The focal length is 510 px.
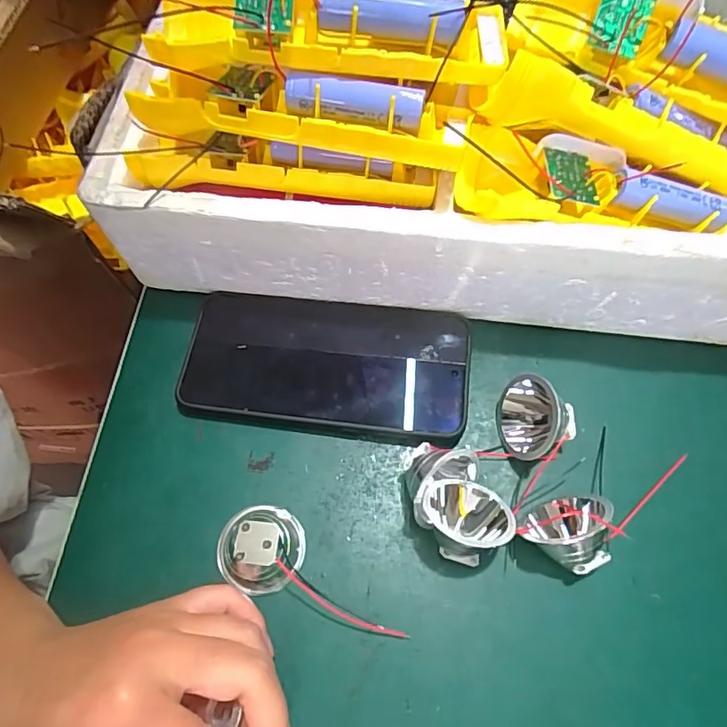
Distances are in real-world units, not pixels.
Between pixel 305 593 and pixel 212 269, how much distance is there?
18.9 centimetres

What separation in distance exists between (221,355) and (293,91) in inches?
5.78

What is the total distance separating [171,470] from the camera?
0.935ft

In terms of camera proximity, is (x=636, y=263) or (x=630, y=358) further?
(x=630, y=358)

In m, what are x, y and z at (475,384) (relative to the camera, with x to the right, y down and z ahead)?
(0.067, 0.013, 0.303)

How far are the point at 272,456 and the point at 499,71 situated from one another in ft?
0.734

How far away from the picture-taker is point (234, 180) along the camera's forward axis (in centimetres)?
27.8

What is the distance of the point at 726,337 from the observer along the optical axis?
0.298 metres

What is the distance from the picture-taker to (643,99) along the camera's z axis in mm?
259

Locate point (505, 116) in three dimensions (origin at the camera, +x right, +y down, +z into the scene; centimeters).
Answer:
(7.0, -12.1, 25.6)

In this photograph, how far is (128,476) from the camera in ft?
0.929

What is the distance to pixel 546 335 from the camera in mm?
316

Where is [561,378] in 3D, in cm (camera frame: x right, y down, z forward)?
(11.7, 0.9, 30.3)

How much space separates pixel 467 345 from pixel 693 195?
13.5 cm

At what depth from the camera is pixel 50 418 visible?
0.654 meters

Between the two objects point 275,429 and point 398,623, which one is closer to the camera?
point 398,623

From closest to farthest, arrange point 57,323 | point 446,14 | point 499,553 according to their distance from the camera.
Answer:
point 446,14, point 499,553, point 57,323

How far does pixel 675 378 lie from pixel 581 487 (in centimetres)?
9.1

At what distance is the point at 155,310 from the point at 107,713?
8.90 inches

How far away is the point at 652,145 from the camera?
267mm

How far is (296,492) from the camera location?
275 millimetres

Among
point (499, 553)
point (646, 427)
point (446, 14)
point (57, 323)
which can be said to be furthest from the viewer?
point (57, 323)

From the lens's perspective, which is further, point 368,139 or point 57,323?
point 57,323
